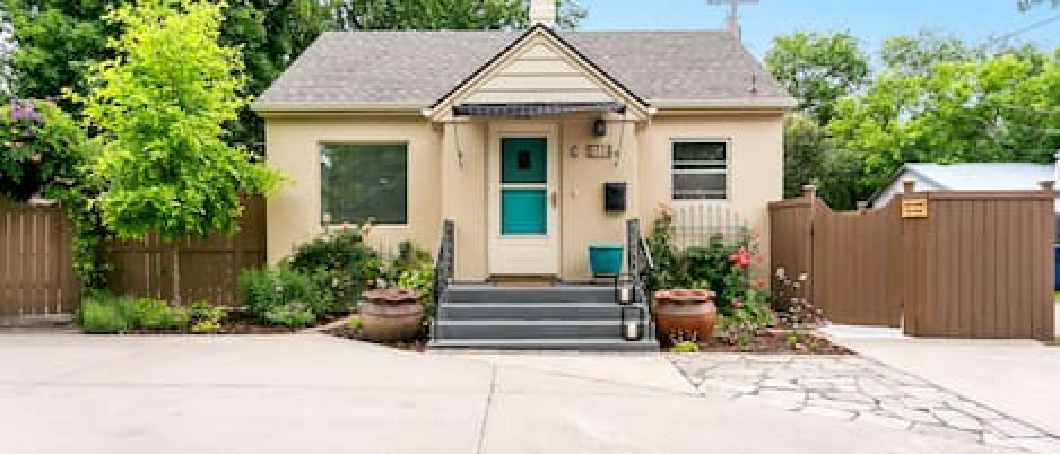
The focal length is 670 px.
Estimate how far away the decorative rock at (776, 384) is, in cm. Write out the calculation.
Edge pixels: (759, 383), (798, 385)
Real size ~ 34.0 cm
Size in pixels = sqrt((798 - 759)**2 + (385 - 383)**2) = 39 px
Depth = focal length * real size / size in pixels = 670 * 34.0 / 39 = 584.1 cm
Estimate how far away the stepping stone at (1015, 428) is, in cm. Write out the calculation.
Edge pixels: (991, 422), (1044, 436)
Real size ~ 38.0 cm
Size in pixels = sqrt((1044 - 991)**2 + (436 - 422)**2) = 55 px
Depth = focal length * real size / size in pixels = 670 * 38.0 / 55 = 462.9 cm
